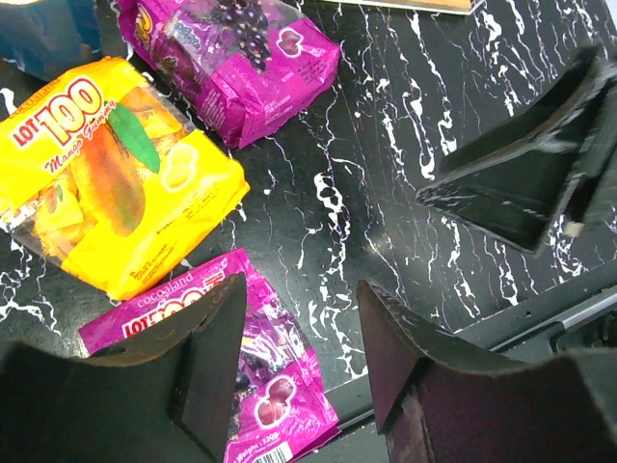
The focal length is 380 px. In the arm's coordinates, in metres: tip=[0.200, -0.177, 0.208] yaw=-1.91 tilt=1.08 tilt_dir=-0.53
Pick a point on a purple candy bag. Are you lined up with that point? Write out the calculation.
Purple candy bag: at (252, 62)
Spot straight below the gripper: (233, 295)
Gap right in the picture ≈ -0.004 m
Gap up in the picture ≈ 0.181 m
Picture right, in the arm's axes = (cos(yaw), sin(yaw)) = (cos(-1.91), sin(-1.91)) = (-0.333, -0.943)
Picture up, in the arm's axes = (-sin(yaw), cos(yaw)) = (0.943, -0.333)
Move = gap right · picture right + gap up · picture up = -0.004 · (-0.333, -0.943) + 0.181 · (0.943, -0.333) = (0.172, -0.057) m
New position = tip + move = (0.200, -0.177) + (0.172, -0.057) = (0.372, -0.234) m
Length of the move = √(0.172² + (-0.057)²) = 0.181 m
Lined up (within 0.02 m)? 0.181 ≥ 0.02, so no
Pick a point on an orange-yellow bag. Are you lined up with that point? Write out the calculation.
Orange-yellow bag: at (114, 188)
Spot straight below the gripper: (233, 295)
Gap right in the picture ≈ -0.095 m
Gap up in the picture ≈ 0.070 m
Picture right, in the arm's axes = (cos(yaw), sin(yaw)) = (cos(-1.91), sin(-1.91)) = (-0.333, -0.943)
Picture up, in the arm's axes = (-sin(yaw), cos(yaw)) = (0.943, -0.333)
Move = gap right · picture right + gap up · picture up = -0.095 · (-0.333, -0.943) + 0.070 · (0.943, -0.333) = (0.098, 0.066) m
New position = tip + move = (0.200, -0.177) + (0.098, 0.066) = (0.298, -0.111) m
Length of the move = √(0.098² + 0.066²) = 0.118 m
Lined up (within 0.02 m)? 0.118 ≥ 0.02, so no
